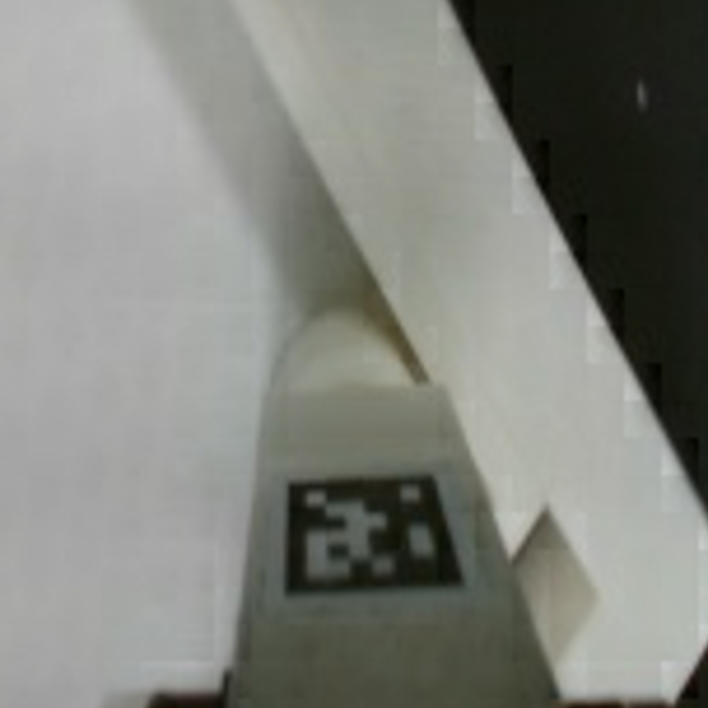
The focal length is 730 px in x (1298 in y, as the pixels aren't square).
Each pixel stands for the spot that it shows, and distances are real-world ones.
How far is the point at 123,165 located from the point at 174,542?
1.81 inches

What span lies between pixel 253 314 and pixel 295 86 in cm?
3.7

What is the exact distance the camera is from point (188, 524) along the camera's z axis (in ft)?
0.515

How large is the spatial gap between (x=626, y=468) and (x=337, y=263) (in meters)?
0.060

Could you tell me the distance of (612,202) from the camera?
15.9 cm

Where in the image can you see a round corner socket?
[356,328]

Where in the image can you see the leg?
(374, 542)

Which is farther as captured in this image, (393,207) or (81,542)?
(81,542)

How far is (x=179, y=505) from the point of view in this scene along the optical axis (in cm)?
15.6

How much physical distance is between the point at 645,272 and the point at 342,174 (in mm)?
74

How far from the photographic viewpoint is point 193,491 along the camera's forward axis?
0.156 m

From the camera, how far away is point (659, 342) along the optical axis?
16.3cm

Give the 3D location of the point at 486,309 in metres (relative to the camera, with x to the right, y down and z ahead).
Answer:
(0.024, -0.004, 0.131)

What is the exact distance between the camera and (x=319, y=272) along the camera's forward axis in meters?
0.153

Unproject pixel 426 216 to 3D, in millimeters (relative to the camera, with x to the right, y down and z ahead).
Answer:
(13, -14, 129)

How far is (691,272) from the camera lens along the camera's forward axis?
0.533 feet

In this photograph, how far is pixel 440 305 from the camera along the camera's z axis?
13.1 cm

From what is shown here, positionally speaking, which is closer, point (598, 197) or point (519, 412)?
point (519, 412)
